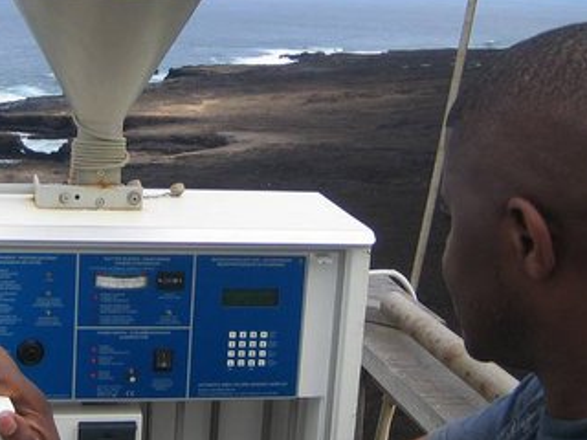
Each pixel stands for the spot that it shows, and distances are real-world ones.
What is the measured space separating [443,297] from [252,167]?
11.9m

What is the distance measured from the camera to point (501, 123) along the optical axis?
4.69ft

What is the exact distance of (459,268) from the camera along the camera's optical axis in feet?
4.96

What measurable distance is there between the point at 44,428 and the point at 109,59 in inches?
58.7

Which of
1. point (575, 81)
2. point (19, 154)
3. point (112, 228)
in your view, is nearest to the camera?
point (575, 81)

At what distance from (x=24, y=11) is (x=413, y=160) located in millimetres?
24459

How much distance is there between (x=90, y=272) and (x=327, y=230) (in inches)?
24.1

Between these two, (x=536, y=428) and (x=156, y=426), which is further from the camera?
(x=156, y=426)

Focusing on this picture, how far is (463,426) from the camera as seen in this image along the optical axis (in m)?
1.96

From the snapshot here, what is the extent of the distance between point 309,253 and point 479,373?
60 centimetres

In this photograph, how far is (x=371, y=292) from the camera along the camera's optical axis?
154 inches

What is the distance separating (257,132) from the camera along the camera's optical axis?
3276 centimetres

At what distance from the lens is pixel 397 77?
167 feet

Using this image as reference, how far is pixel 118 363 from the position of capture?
9.77 feet

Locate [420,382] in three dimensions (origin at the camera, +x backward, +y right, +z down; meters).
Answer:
(-3.49, 0.36, 0.46)

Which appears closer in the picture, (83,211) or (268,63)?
(83,211)

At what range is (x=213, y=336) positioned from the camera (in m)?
3.03

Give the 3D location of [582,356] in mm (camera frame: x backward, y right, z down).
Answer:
(-1427, 333, 158)

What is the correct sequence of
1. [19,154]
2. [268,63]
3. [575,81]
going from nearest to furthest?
[575,81] → [19,154] → [268,63]

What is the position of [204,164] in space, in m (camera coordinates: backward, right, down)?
(-26.61, -1.98, -1.25)

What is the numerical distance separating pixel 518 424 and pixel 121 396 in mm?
1522

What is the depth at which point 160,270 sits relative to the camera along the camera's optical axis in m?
2.96

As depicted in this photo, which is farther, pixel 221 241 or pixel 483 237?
pixel 221 241
